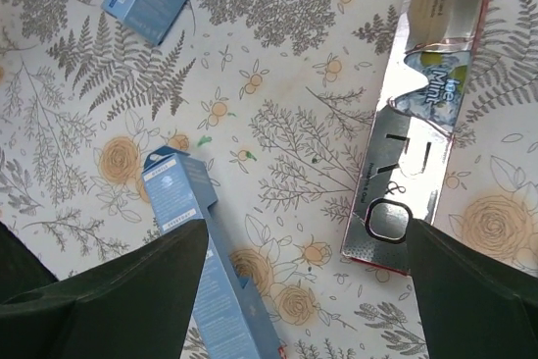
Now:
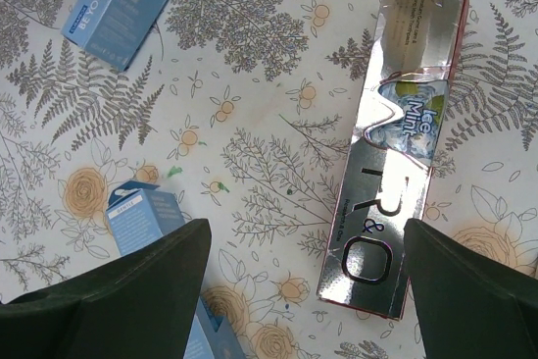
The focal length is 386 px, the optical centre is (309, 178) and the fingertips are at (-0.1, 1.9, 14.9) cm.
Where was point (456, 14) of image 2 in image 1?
out of view
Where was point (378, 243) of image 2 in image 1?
[400, 205]
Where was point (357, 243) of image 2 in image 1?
[380, 204]
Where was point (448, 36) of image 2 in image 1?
[472, 9]
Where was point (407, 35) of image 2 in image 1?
[432, 8]
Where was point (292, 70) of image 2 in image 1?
[319, 44]
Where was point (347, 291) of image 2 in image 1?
[369, 250]
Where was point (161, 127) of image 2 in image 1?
[192, 99]
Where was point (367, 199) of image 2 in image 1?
[391, 163]
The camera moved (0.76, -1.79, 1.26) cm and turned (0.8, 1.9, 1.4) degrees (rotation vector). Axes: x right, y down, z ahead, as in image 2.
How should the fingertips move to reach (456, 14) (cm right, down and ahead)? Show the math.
Same point in image 1: out of view, so can't triangulate
Depth ~ 20.9 cm
Right of the camera = (x - centre x) * depth / focal length = (456 - 309) * 20.9 / 386 = 8.0 cm
Down from the camera = (y - centre y) * depth / focal length = (14 - 178) * 20.9 / 386 = -8.9 cm
From the fingertips = (right, down, depth) - fingertips = (8.0, -8.9, 20.9) - (-0.1, 1.9, 14.9) = (8.1, -10.8, 6.0) cm
Between the fingers? no
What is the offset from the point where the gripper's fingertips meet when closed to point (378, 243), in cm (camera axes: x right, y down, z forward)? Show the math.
Same point in image 1: (400, 205)
Lens distortion: small
With the camera's turn undone = (400, 205) rotated by (-0.8, -1.9, -1.4) degrees = (387, 208)
Parallax in y = 208 - 243 = -35 px
Pixels from centre = 208 - 178 = 30 px
Depth = (focal length * move down - pixels from centre * move ahead) / parallax = (386 * (-1.79) - 30 * 1.26) / (-35) = (-690.94 - 37.8) / (-35) = -728.74 / (-35) = 20.8 cm
Right of the camera = (x - centre x) * depth / focal length = (378 - 309) * 20.8 / 386 = 3.7 cm
Down from the camera = (y - centre y) * depth / focal length = (243 - 178) * 20.8 / 386 = 3.5 cm
From the fingertips = (right, down, depth) - fingertips = (3.7, 3.5, 20.8) - (-0.1, 1.9, 14.9) = (3.8, 1.6, 5.9) cm
Between the fingers? no
